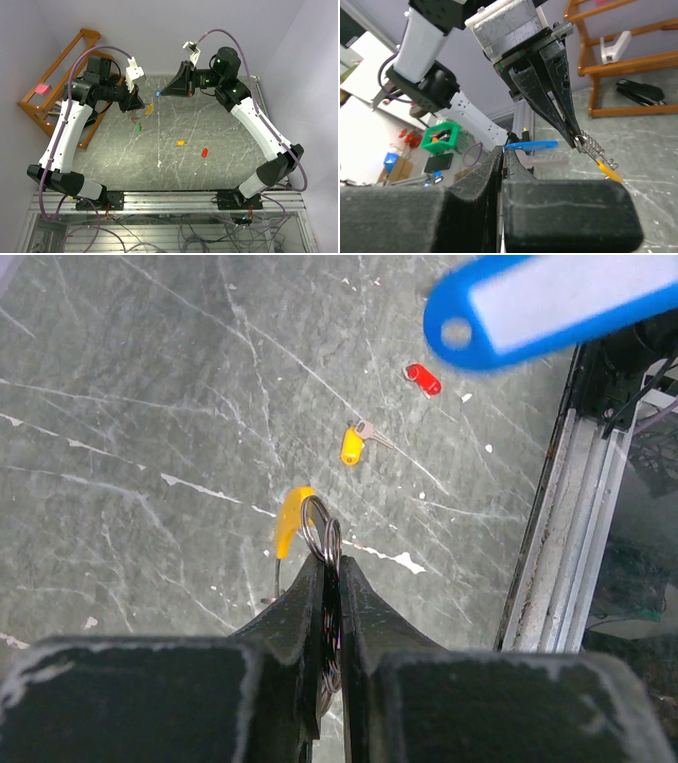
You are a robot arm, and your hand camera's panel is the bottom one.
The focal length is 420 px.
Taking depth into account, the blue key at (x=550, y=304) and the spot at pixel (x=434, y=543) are 43.2 cm apart.
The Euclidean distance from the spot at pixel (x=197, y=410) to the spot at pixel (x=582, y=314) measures 48.6 cm.
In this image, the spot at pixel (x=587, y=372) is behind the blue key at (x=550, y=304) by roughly 46.3 cm.
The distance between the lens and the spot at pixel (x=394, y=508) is 49.6 cm.
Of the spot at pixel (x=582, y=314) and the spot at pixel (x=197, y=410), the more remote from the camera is the spot at pixel (x=197, y=410).
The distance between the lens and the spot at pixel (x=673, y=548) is 51.4 cm.
